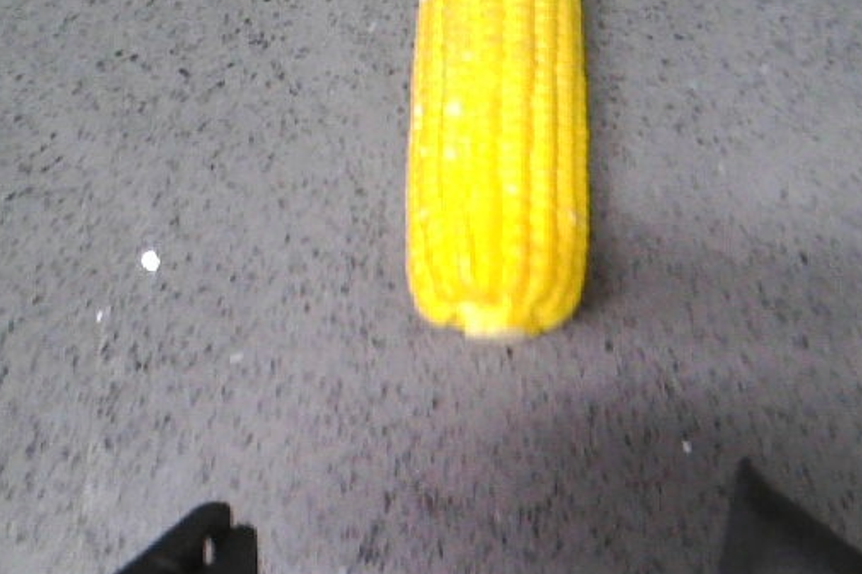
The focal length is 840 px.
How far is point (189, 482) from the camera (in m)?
0.248
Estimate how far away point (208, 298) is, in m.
0.259
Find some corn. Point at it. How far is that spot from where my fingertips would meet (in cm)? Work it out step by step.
Where the fingertips would meet: pixel (491, 557), depth: about 11.7 cm
Corn: pixel (496, 128), depth: about 22.6 cm
Forward = object depth - fingertip depth = 22.6 - 11.7 = 10.9 cm
Right of the fingertips: about 0.4 cm
Down from the fingertips: about -8.5 cm
Total distance = sqrt(forward^2 + right^2 + down^2) = sqrt(10.9^2 + 0.4^2 + (-8.5)^2) = 13.8 cm
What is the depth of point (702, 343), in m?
0.260
